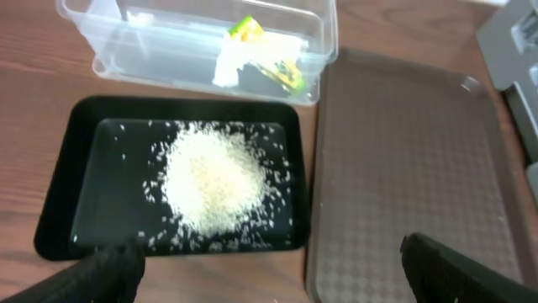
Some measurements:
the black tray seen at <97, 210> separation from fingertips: 28.8 centimetres
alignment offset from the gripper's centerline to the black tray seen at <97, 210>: left 19.5 centimetres, then down 12.2 centimetres
